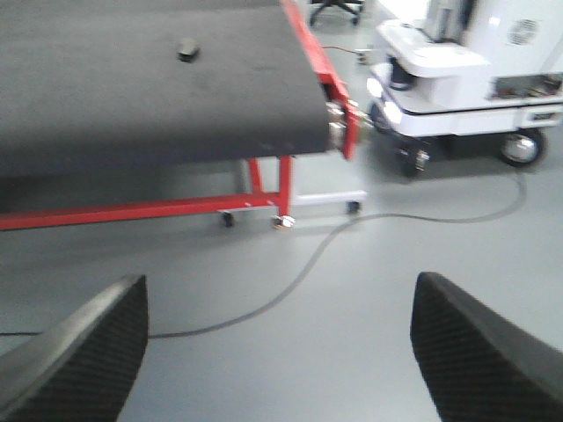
Q: Depth of the point at (203, 36) from the viewer?
[A] 1.643 m [B] 0.962 m [C] 2.807 m
A: [B] 0.962 m
Q: Estimate the distance between the camera and the point at (328, 368).
[A] 0.635 m [B] 1.204 m
A: [B] 1.204 m
Q: Please determine how far apart the point at (357, 225) and the point at (184, 352) are.
[A] 0.383 m [B] 0.786 m
A: [B] 0.786 m
Q: Depth reading at the point at (357, 225)?
[A] 1.671 m [B] 1.112 m [C] 0.493 m [D] 0.740 m
A: [A] 1.671 m
